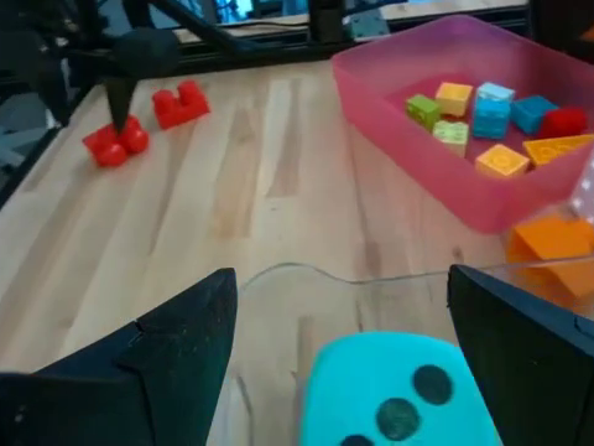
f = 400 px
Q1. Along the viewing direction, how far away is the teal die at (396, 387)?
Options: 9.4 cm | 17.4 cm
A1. 17.4 cm

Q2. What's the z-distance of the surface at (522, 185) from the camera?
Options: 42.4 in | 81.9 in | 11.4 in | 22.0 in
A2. 11.4 in

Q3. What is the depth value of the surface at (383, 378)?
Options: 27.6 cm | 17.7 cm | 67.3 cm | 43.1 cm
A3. 17.7 cm

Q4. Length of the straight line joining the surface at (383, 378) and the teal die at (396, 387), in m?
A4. 0.007 m

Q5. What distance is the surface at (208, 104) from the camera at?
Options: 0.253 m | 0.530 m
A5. 0.530 m

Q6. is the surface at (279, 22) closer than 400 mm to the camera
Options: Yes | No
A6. No

